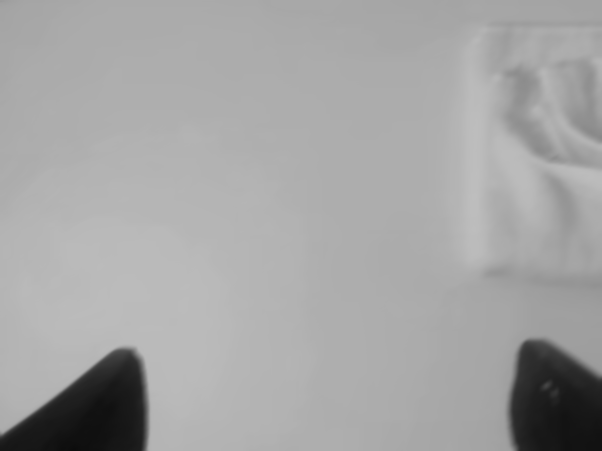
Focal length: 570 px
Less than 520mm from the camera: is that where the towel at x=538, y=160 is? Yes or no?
yes
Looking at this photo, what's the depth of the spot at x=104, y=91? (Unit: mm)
453
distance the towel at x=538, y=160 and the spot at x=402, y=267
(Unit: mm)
115
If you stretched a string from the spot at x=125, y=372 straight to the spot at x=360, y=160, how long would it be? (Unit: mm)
325
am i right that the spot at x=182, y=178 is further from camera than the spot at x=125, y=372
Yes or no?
yes
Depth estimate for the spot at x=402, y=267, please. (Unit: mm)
401
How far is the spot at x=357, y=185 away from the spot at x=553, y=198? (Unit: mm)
131
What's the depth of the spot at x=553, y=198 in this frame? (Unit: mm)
382
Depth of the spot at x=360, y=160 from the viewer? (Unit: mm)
418
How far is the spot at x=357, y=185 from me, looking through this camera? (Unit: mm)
415
